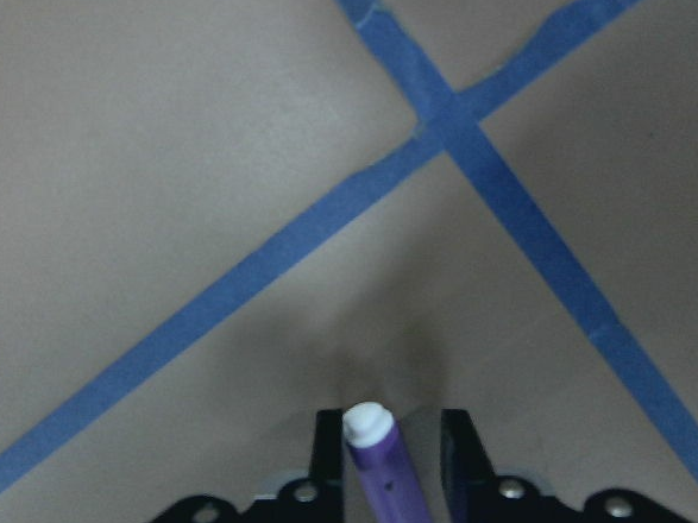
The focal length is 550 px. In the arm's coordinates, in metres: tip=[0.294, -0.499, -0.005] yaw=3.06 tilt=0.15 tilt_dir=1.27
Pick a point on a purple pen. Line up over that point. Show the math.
Purple pen: pixel (371, 428)
Going straight down, the gripper lands at: (392, 443)
Gap right in the image: about -0.006 m
Gap up in the image: about 0.009 m
Image right, in the arm's axes = (cos(yaw), sin(yaw)) = (cos(3.06), sin(3.06)) = (-0.997, 0.082)
Image up, in the arm's axes = (-sin(yaw), cos(yaw)) = (-0.082, -0.997)
Move = gap right * image right + gap up * image up = -0.006 * (-0.997, 0.082) + 0.009 * (-0.082, -0.997) = (0.005, -0.009) m
Target = tip + move = (0.294, -0.499) + (0.005, -0.009) = (0.299, -0.508) m
Distance to move = sqrt(0.005^2 + (-0.009)^2) = 0.010 m
Lined up already (within 0.02 m)? 0.010 < 0.02, so yes
